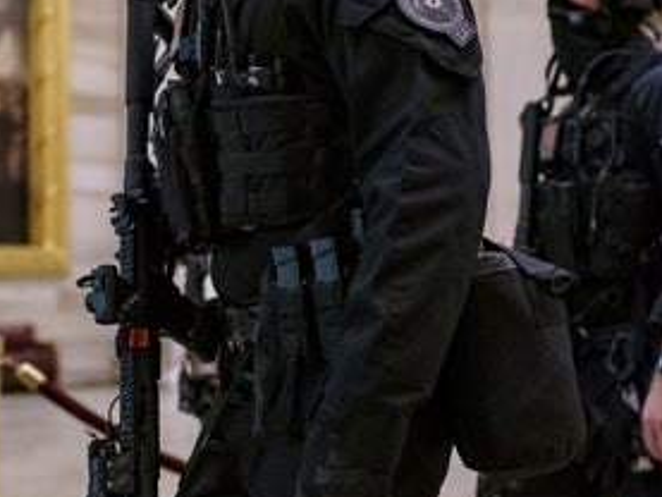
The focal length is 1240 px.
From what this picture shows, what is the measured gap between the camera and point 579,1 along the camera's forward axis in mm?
3450

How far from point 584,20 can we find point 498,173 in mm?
11759

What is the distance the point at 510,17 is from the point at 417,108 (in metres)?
13.9

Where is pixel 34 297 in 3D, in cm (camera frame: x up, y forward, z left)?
(-51, 1319, 313)

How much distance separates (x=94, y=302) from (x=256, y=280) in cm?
38

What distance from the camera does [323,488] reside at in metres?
1.73

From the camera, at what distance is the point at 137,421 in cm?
220

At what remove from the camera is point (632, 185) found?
316cm

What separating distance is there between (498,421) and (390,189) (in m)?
0.39

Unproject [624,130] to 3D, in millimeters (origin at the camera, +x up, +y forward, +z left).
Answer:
(308, 3204, -763)

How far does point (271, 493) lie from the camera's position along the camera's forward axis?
192 cm

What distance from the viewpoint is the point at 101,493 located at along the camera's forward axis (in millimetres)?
2221

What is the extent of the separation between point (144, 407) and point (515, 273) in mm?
714

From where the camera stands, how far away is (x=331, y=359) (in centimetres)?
189

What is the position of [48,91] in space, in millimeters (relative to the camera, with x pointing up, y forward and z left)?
(1683, 13287, 3023)

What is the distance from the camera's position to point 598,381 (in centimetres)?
317

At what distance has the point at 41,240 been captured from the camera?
13248 millimetres
